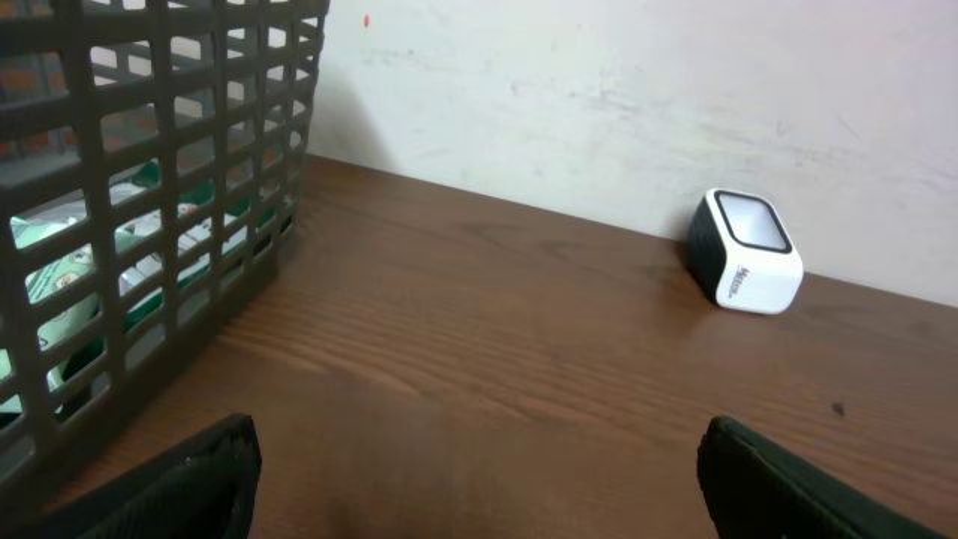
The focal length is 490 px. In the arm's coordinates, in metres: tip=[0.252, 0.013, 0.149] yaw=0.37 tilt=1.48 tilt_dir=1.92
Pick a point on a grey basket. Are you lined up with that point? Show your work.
Grey basket: at (165, 83)
Spot straight below the gripper: below the image
Gap right in the image ≈ -0.135 m
Gap up in the image ≈ 0.142 m
Image right, in the arm's axes = (cos(yaw), sin(yaw)) = (cos(0.37), sin(0.37)) = (0.932, 0.362)
Image up, in the arm's axes = (-sin(yaw), cos(yaw)) = (-0.362, 0.932)
Move = gap right * image right + gap up * image up = -0.135 * (0.932, 0.362) + 0.142 * (-0.362, 0.932) = (-0.177, 0.083) m
Target = tip + move = (0.252, 0.013) + (-0.177, 0.083) = (0.075, 0.096) m
Length of the move = sqrt((-0.177)^2 + 0.083^2) = 0.195 m
Lined up (within 0.02 m)? 0.195 >= 0.02, so no
